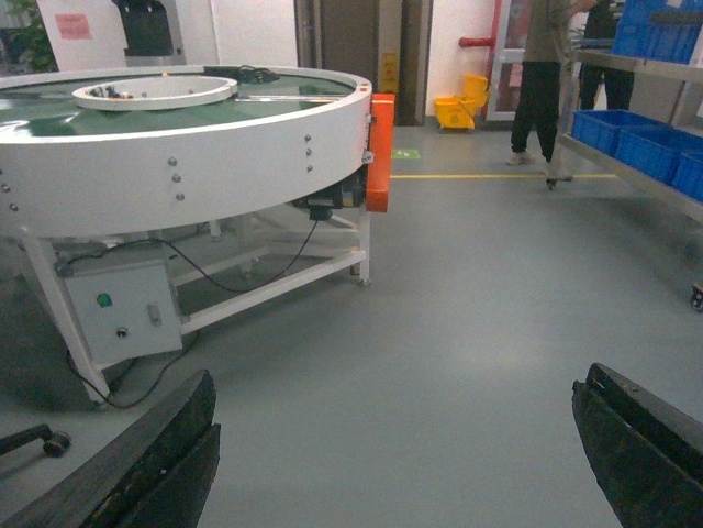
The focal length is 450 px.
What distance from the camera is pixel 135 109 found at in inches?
58.51

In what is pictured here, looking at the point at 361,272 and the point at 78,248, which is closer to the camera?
the point at 78,248

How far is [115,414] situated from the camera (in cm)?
138.7

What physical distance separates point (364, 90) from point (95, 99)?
0.924 m

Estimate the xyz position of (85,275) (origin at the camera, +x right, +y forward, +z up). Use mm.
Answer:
(-747, 1189, -1)

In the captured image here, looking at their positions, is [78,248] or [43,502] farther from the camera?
[78,248]

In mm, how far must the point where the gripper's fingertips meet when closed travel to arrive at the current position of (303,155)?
1260

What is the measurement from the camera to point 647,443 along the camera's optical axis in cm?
8.2

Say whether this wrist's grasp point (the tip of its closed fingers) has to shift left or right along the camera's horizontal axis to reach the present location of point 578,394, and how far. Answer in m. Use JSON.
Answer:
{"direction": "right", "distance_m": 0.050}

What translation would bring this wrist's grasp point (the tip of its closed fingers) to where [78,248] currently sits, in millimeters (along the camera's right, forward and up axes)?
(-851, 1210, 103)

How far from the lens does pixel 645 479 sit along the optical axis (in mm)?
84

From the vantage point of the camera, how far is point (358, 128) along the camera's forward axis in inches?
59.46

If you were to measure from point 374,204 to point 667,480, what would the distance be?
5.352 feet

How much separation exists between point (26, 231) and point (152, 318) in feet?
1.277

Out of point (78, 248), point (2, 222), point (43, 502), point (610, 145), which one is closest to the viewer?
point (43, 502)

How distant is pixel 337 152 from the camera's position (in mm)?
1414

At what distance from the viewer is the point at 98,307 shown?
4.075 ft

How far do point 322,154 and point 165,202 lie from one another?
1.571ft

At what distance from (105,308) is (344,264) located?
930mm

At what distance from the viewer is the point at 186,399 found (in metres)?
0.084

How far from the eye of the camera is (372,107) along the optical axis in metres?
1.630

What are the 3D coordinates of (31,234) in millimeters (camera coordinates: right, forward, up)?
(-811, 1081, 99)

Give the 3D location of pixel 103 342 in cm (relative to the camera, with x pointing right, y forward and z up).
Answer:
(-76.1, 129.9, -19.9)

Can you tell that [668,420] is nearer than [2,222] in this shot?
Yes

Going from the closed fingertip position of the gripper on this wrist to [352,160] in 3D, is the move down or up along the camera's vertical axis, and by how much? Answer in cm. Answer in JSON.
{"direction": "up", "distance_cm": 41.3}

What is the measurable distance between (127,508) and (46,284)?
4.430 ft

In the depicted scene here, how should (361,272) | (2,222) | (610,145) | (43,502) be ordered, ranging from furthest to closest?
(610,145) > (361,272) > (2,222) > (43,502)
